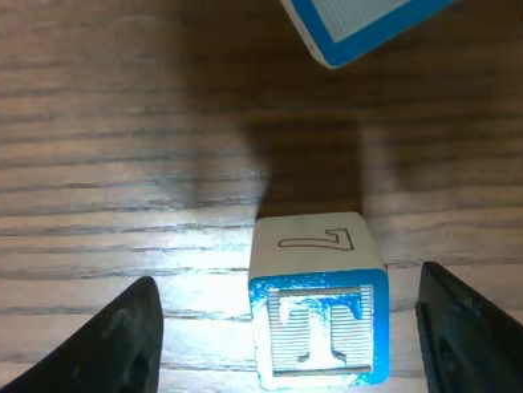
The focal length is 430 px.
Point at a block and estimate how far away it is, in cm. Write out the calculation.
Position in the image: (319, 279)
Edges: (251, 305), (388, 297)
Size in pixels = sqrt((388 - 251)^2 + (305 - 297)^2) = 137 px
Actual size: about 2.9 cm
Distance from the camera = focal length * actual size / size in pixels = 430 * 2.9 / 137 = 9.1 cm
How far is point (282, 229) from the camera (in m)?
0.11
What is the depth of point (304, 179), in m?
0.12
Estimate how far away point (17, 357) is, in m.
0.13
